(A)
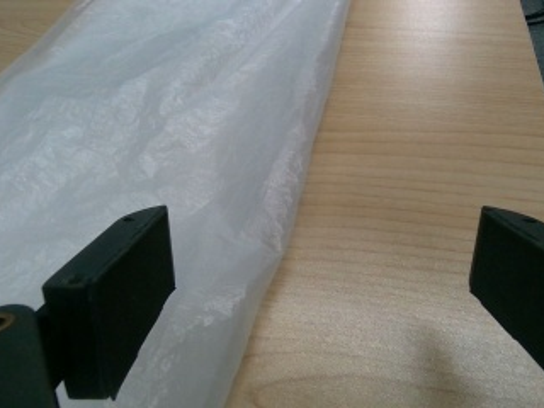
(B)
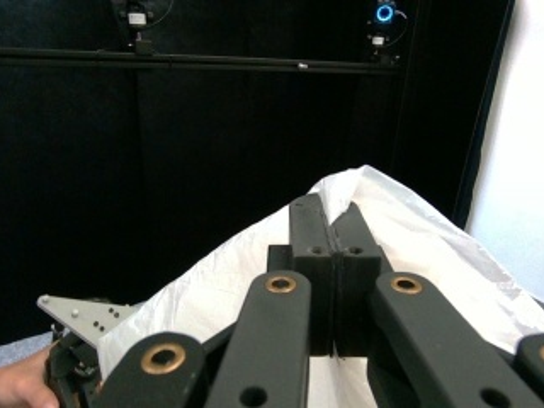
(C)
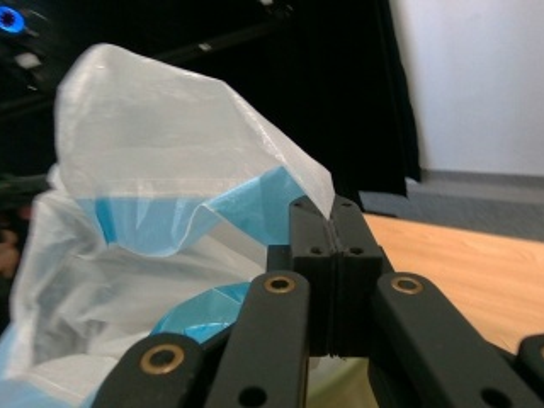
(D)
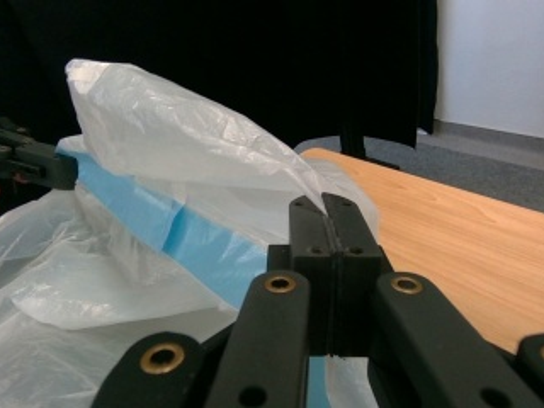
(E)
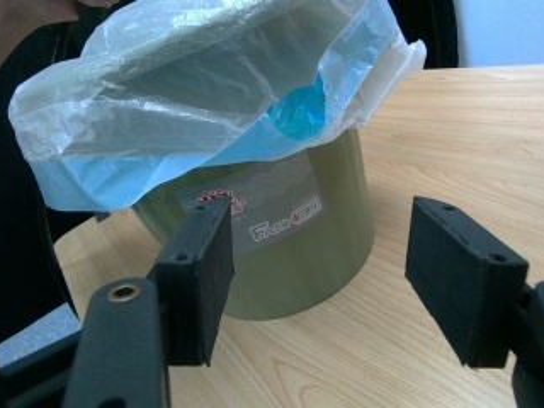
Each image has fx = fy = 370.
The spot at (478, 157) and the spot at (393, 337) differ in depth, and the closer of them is the spot at (393, 337).
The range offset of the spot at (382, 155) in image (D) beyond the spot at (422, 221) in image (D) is 54.7 inches.
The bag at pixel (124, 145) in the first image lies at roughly 7.8 inches from the camera.
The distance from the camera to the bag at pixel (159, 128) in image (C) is 6.6 inches.
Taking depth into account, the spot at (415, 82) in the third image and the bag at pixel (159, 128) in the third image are 77.4 inches apart.
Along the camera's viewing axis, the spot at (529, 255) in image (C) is 20.9 inches out.
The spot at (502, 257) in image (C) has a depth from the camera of 21.5 inches.
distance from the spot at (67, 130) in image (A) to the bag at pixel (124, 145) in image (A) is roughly 1.6 inches
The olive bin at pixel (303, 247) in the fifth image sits 9.4 inches from the camera.
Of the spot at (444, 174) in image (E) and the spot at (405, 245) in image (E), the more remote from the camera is the spot at (444, 174) in image (E).
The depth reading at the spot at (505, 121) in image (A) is 6.9 inches.
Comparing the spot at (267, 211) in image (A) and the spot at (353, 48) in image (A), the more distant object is the spot at (353, 48) in image (A).
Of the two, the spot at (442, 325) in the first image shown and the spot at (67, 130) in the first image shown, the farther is the spot at (67, 130) in the first image shown.
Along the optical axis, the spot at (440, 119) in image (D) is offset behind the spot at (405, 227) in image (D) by 54.9 inches.
